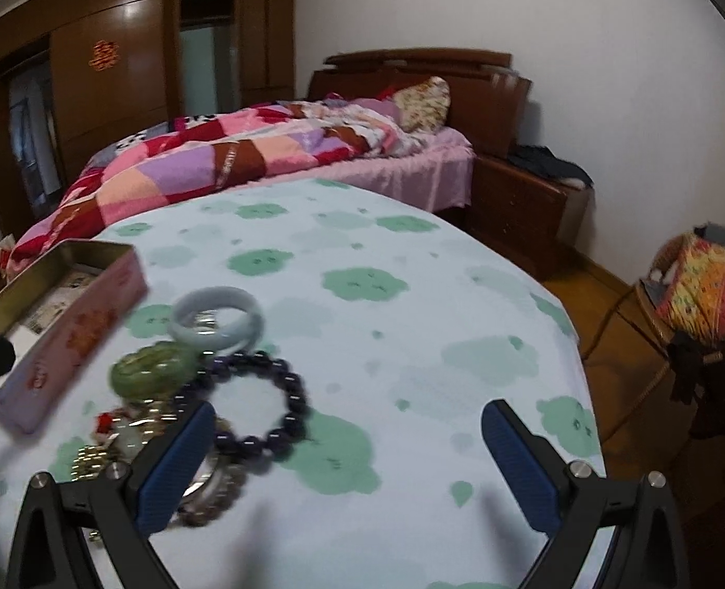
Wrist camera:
- What's the camera's distance to pixel (98, 139)? Measure in inches.
- 78.3 inches
- Depth to pixel (459, 190), please. Measure in inches.
- 57.2 inches
- Now determine: pixel (478, 159) or pixel (238, 457), which is farther from the camera?
- pixel (478, 159)
- What's the depth of pixel (128, 334) in this frame? Measure in inches.
- 8.3 inches
- For this photo, is pixel (129, 195) or pixel (254, 560) closer to the camera?
- pixel (254, 560)
